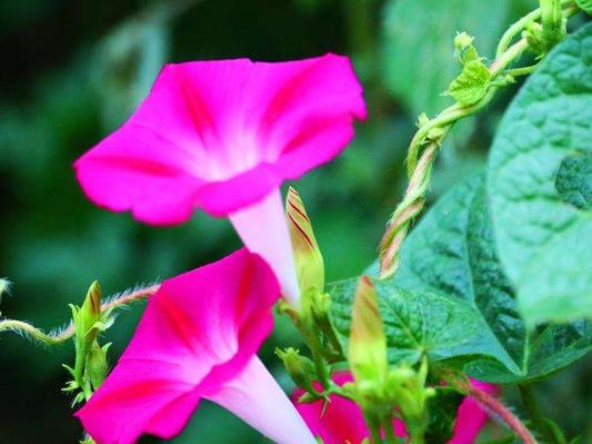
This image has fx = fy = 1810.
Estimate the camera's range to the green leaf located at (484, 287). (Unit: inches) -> 14.2 in.
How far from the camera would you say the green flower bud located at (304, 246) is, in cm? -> 32.9 cm.
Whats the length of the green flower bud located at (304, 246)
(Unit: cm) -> 2.0 cm.
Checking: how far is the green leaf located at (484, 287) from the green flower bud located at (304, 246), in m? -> 0.051 m.
